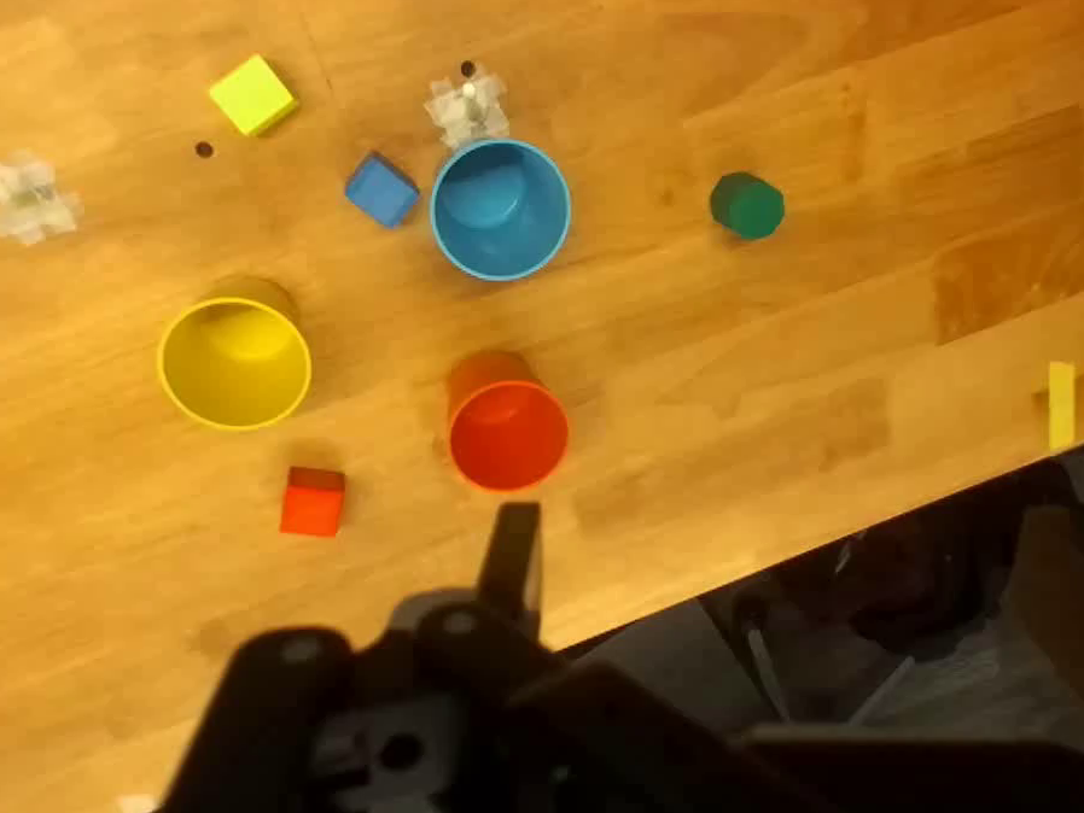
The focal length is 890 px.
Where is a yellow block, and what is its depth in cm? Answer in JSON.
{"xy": [249, 93], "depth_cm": 48.0}
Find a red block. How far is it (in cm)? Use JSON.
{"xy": [313, 491], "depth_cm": 58.8}
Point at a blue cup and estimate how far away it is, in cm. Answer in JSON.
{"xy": [501, 211], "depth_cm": 56.7}
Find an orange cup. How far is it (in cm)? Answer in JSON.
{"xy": [506, 422], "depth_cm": 62.6}
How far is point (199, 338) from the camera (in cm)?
54.5
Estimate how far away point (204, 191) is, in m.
0.52
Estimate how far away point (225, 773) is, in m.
0.09
